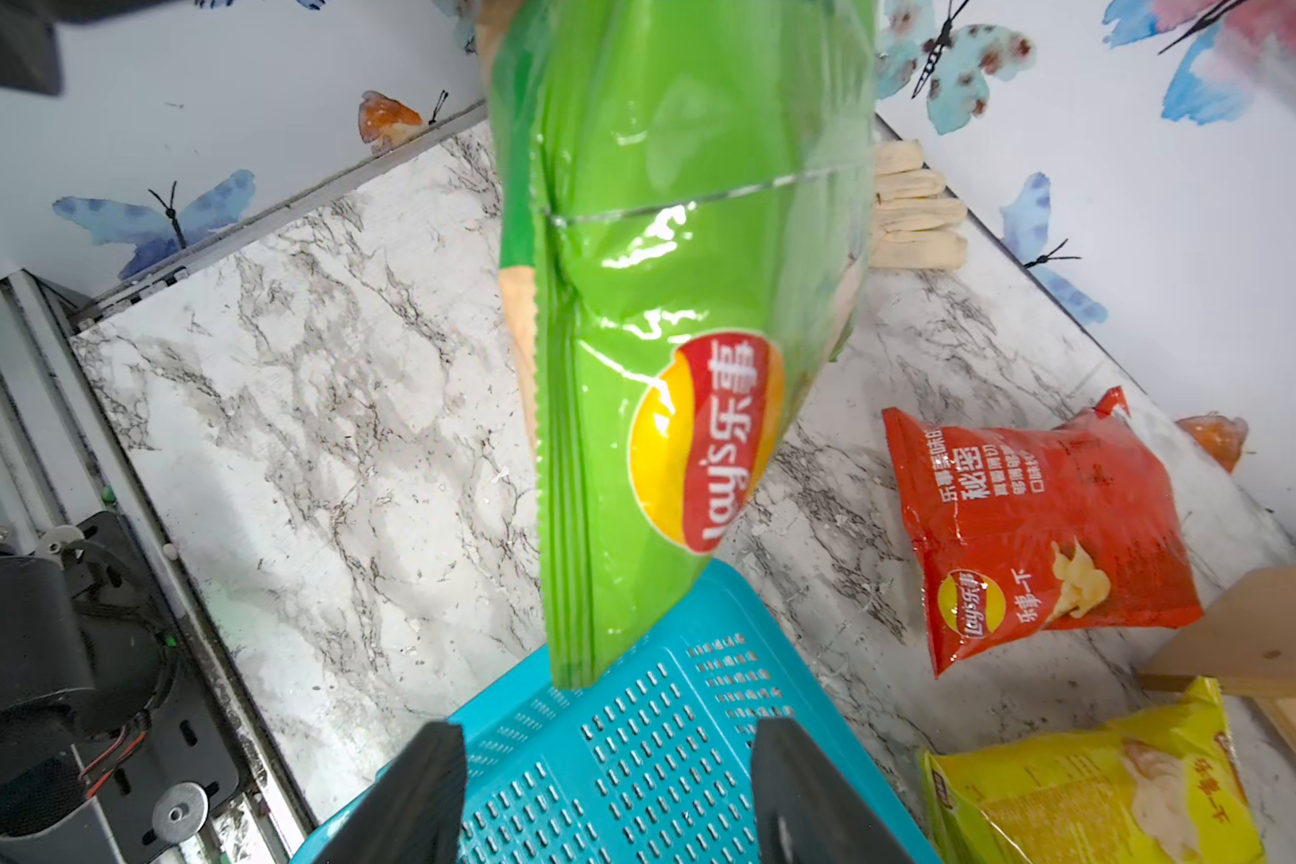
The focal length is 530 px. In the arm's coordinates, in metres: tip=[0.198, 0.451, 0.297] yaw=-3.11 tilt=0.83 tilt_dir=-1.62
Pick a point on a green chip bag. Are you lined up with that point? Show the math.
Green chip bag: pixel (678, 226)
Spot straight below the gripper: (562, 695)
Gap right in the image ~ 0.008 m
Gap up in the image ~ 0.072 m
Image right, in the arm's axes = (cos(yaw), sin(yaw)) = (cos(-3.11), sin(-3.11)) = (-1.000, -0.032)
Image up, in the arm's axes = (-sin(yaw), cos(yaw)) = (0.032, -1.000)
Move = gap right * image right + gap up * image up = 0.008 * (-1.000, -0.032) + 0.072 * (0.032, -1.000) = (-0.006, -0.072) m
Goal = tip + move = (0.198, 0.451) + (-0.006, -0.072) = (0.192, 0.379) m
Length of the move = sqrt((-0.006)**2 + (-0.072)**2) = 0.072 m
Lined up (within 0.02 m)? 0.072 >= 0.02, so no
